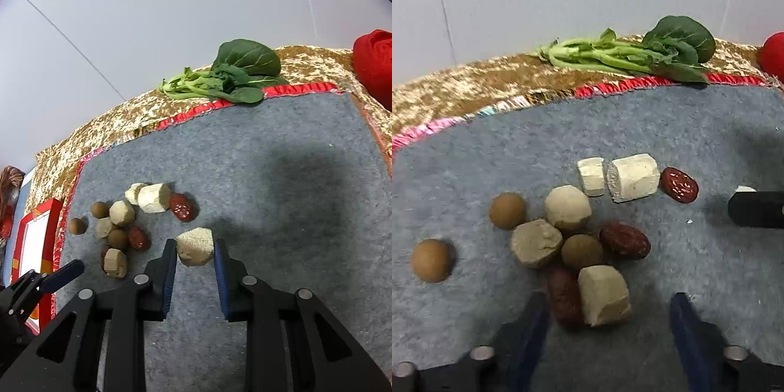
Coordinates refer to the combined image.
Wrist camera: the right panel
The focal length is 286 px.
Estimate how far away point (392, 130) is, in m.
0.194
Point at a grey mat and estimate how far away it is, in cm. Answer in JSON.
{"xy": [751, 134], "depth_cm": 22.7}
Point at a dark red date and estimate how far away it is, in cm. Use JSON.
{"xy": [565, 298], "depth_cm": 13.5}
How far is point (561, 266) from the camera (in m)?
0.148
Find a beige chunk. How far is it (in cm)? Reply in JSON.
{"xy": [604, 295], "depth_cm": 12.8}
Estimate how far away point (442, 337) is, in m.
0.120
